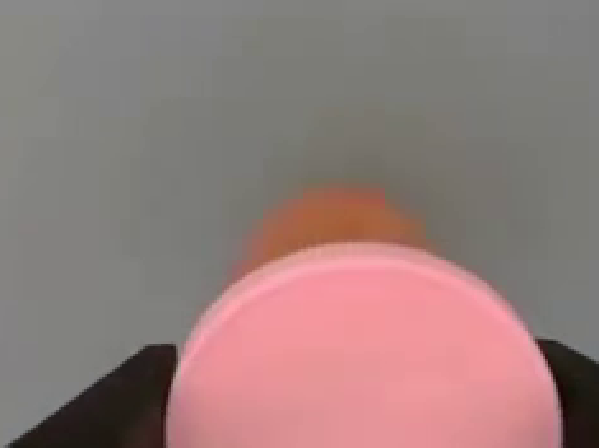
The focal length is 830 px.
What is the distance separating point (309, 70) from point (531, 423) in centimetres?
8.9

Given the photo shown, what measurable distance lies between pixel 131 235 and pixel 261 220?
27mm

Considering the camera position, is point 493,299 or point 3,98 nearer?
point 493,299

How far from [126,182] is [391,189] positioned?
0.173 feet

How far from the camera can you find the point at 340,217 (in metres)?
0.145

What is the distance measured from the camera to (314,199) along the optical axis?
160mm

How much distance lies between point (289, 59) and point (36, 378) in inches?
3.35

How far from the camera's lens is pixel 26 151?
0.164 m

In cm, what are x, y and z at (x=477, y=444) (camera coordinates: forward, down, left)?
(9.1, 2.4, -2.0)

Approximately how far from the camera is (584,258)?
165mm

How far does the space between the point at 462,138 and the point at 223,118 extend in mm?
47

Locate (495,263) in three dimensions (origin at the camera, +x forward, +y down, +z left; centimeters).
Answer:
(16.6, 0.8, -3.9)

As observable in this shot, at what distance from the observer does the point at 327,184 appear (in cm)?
16.4

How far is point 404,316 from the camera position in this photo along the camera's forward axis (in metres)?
0.089

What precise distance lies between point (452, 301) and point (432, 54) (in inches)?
3.20

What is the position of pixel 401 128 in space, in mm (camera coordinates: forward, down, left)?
(161, -18, -20)

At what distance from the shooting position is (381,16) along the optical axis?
157 mm

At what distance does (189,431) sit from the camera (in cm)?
9.0

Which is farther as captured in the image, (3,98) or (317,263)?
(3,98)

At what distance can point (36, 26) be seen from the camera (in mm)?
159
